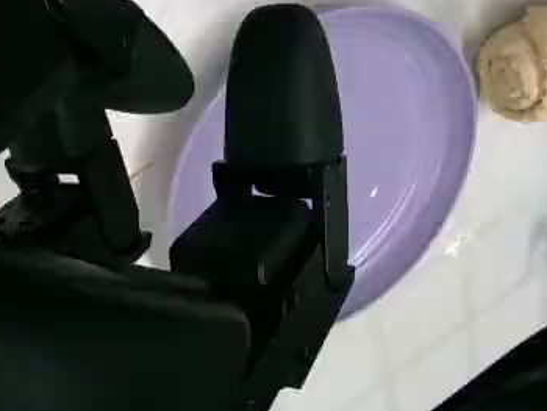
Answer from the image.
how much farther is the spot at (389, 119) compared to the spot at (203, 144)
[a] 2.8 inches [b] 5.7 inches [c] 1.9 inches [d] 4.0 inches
a
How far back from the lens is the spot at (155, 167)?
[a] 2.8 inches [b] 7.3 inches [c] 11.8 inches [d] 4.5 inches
c
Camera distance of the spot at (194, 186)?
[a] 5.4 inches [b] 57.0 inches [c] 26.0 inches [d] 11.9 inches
d
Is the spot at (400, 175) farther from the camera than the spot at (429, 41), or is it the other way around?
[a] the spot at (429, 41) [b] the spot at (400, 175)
b
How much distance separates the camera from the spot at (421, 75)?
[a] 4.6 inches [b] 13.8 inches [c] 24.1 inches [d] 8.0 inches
b
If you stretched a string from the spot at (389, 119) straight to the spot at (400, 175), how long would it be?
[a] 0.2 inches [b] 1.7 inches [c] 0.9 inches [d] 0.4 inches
b
